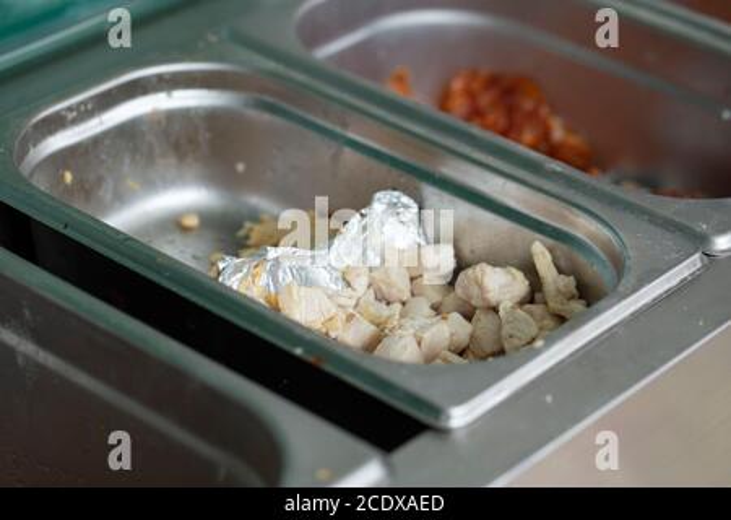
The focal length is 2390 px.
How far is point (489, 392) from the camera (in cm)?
102.8
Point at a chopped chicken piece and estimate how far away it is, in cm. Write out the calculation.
Position in the image: (556, 285)
Opposite edges: (533, 242), (574, 314)
Size in pixels = √((574 − 533)² + (314 − 242)²) = 83 px
True size ≈ 4.0 cm
Distance = focal length × true size ÷ size in pixels = 2390 × 4.0 ÷ 83 = 115.2 cm
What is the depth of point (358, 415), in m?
1.05
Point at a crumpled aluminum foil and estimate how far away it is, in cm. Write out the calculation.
Position in the image: (340, 254)
Opposite edges: (229, 286), (418, 218)
Size in pixels = √((418 − 229)² + (286 − 218)²) = 201 px
True size ≈ 10.1 cm
Distance = focal length × true size ÷ size in pixels = 2390 × 10.1 ÷ 201 = 120.1 cm
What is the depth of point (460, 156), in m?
1.20
